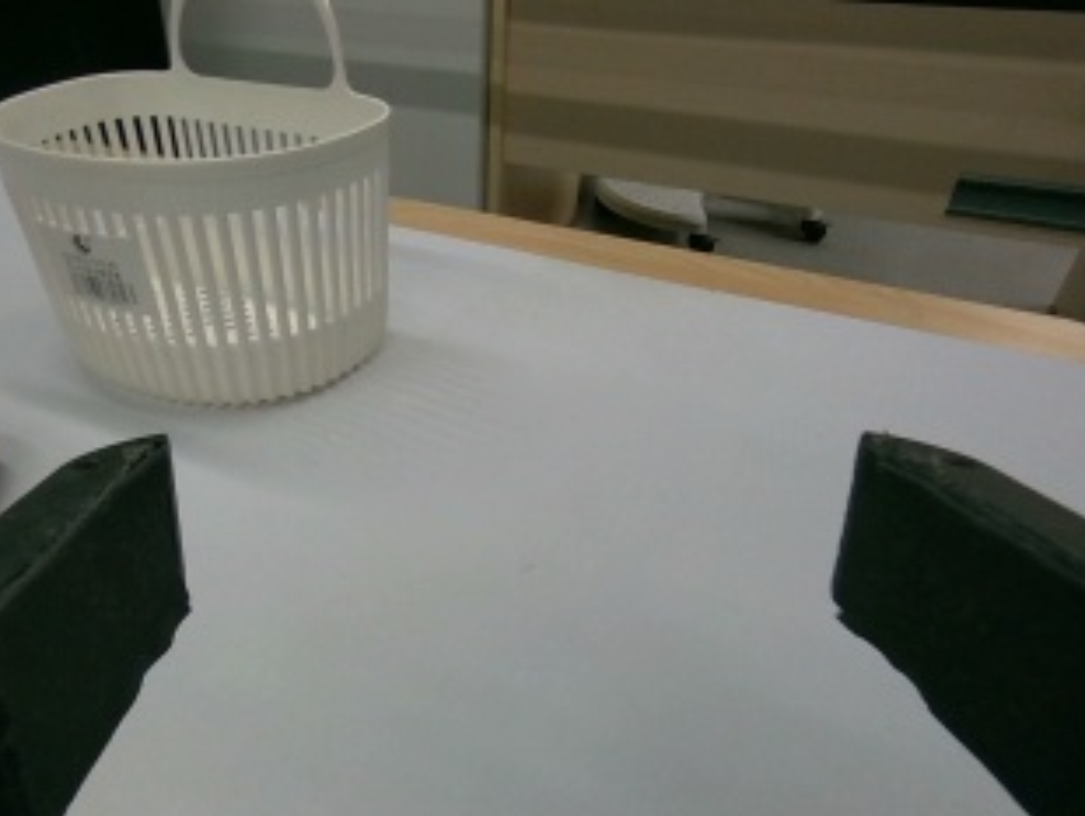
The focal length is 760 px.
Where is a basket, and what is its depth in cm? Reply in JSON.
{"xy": [197, 246], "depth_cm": 25.6}
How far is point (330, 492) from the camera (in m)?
0.263
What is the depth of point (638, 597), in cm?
22.4
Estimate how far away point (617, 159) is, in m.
1.418
